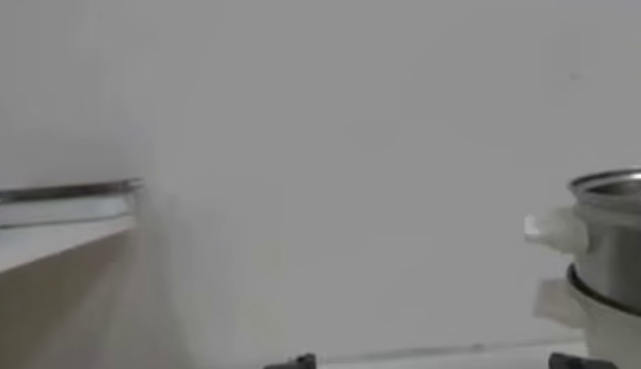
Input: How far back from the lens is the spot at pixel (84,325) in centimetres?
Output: 78.3 centimeters
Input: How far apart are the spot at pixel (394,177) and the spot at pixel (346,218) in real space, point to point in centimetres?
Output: 7.7 centimeters
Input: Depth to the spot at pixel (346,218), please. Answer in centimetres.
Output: 71.1 centimeters
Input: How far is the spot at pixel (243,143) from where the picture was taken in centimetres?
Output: 72.1 centimeters
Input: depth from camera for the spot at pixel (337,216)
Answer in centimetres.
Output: 71.3 centimeters
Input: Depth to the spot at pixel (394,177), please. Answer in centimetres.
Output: 69.5 centimeters
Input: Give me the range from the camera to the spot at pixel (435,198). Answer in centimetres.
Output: 68.9 centimeters
